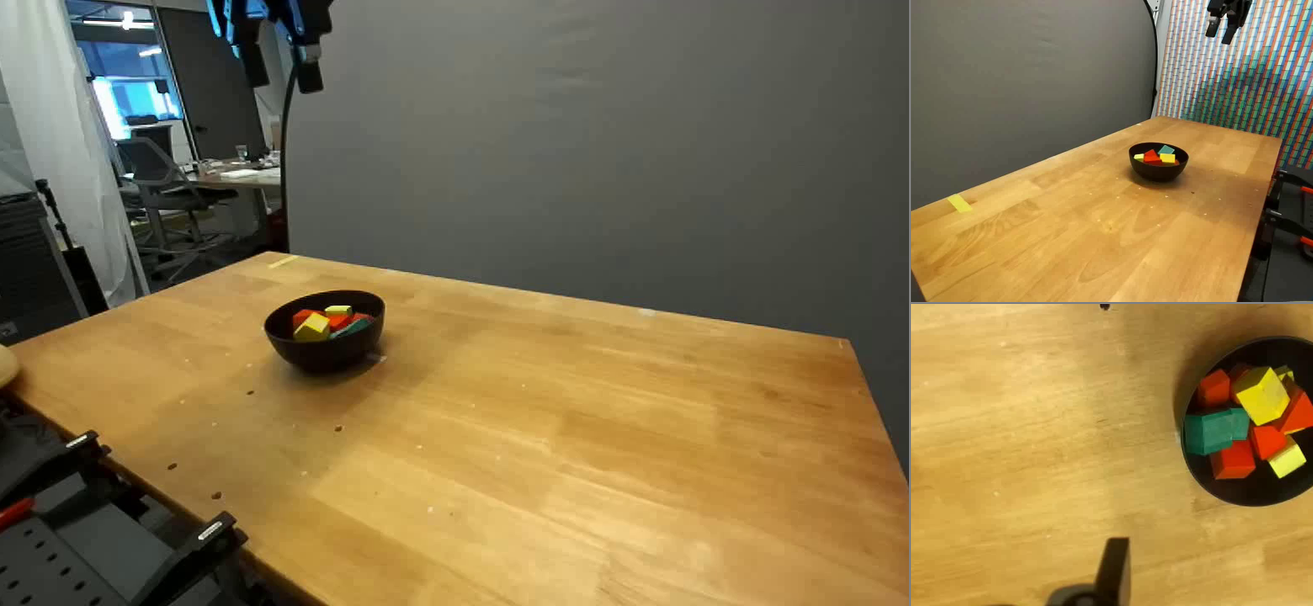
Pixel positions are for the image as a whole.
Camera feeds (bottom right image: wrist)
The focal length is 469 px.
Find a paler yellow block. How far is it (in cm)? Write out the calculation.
Position in the image: (1286, 459)
Edges: (1271, 465), (1298, 448)
Apparent size = sqrt((1298 - 1271)**2 + (465 - 448)**2) = 32 px
Real size ~ 3.3 cm
Depth = focal length * real size / apparent size = 469 * 3.3 / 32 = 48.4 cm
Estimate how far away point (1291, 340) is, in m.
0.428
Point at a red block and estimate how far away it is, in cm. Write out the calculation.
Position in the image: (1235, 461)
Edges: (1212, 465), (1254, 457)
Apparent size = sqrt((1254 - 1212)**2 + (465 - 457)**2) = 43 px
Real size ~ 4.5 cm
Depth = focal length * real size / apparent size = 469 * 4.5 / 43 = 49.1 cm
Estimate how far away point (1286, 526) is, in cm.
59.3
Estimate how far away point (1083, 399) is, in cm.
47.8
